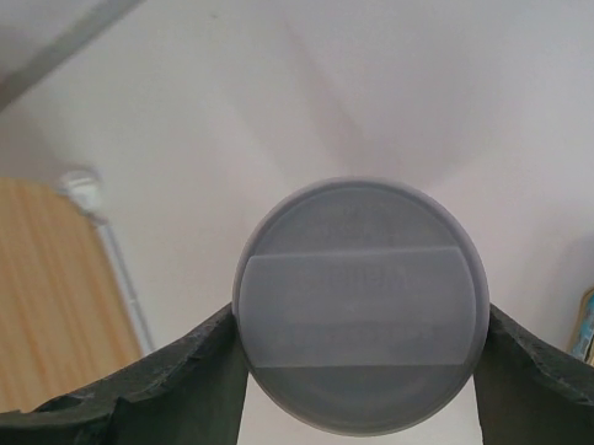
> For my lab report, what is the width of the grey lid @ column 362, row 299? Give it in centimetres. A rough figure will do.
6 cm.
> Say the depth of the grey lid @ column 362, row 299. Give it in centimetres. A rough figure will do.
12 cm.
